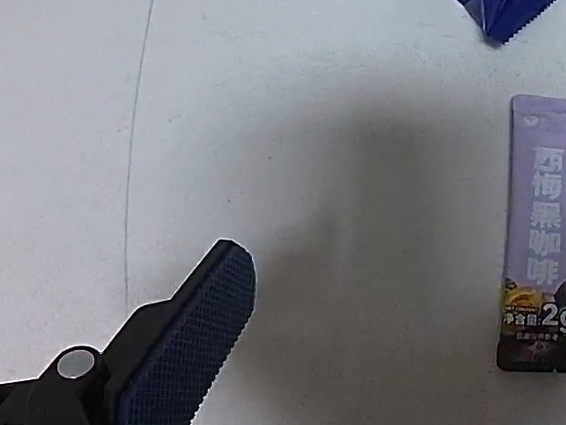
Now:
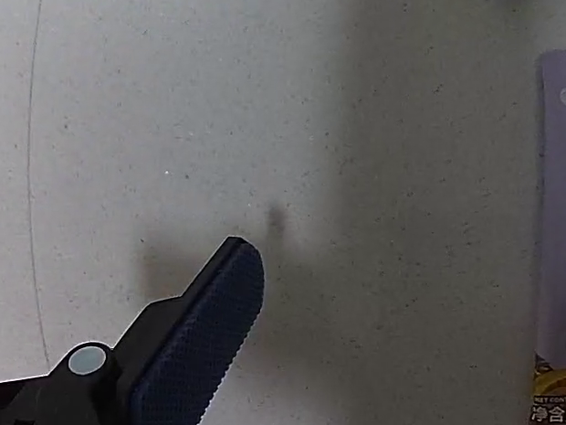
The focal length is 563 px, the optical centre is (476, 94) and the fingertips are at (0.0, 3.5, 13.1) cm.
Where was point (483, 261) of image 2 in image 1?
[473, 219]
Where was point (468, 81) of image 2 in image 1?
[465, 110]
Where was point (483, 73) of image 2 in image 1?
[475, 106]
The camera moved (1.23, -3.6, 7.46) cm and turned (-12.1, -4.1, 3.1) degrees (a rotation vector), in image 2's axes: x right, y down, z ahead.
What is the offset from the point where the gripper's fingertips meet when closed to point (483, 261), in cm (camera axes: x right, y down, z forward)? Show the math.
Same point in image 1: (473, 219)
Lens distortion: small
With the camera's turn undone = (473, 219) rotated by (12.1, 4.1, -3.1) degrees = (517, 97)
Parallax in y = 97 - 261 = -164 px
Pixels from centre = 97 - 94 = 3 px
Depth = (focal length * move down - pixels from centre * move ahead) / parallax = (563 * (-3.6) - 3 * 7.46) / (-164) = (-2026.8 - 22.38) / (-164) = -2049.18 / (-164) = 12.5 cm
Right of the camera = (x - centre x) * depth / focal length = (483 - 476) * 12.5 / 563 = 0.2 cm
Down from the camera = (y - centre y) * depth / focal length = (261 - 94) * 12.5 / 563 = 3.7 cm
From the fingertips = (right, down, depth) - fingertips = (0.2, 3.7, 12.5) - (0.0, 3.5, 13.1) = (0.2, 0.2, -0.6) cm
Between the fingers? yes
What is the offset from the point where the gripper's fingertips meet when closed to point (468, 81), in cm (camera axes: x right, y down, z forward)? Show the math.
Same point in image 1: (465, 110)
Lens distortion: small
With the camera's turn undone = (465, 110) rotated by (12.1, 4.1, -3.1) degrees = (503, -11)
Parallax in y = -11 - 81 = -92 px
Pixels from centre = -11 - 94 = -105 px
Depth = (focal length * move down - pixels from centre * move ahead) / parallax = (563 * (-3.6) - (-105) * 7.46) / (-92) = (-2026.8 - (-783.3)) / (-92) = -1243.5 / (-92) = 13.5 cm
Right of the camera = (x - centre x) * depth / focal length = (468 - 476) * 13.5 / 563 = -0.2 cm
Down from the camera = (y - centre y) * depth / focal length = (81 - 94) * 13.5 / 563 = -0.3 cm
From the fingertips = (right, down, depth) - fingertips = (-0.2, -0.3, 13.5) - (0.0, 3.5, 13.1) = (-0.2, -3.8, 0.4) cm
Between the fingers? no
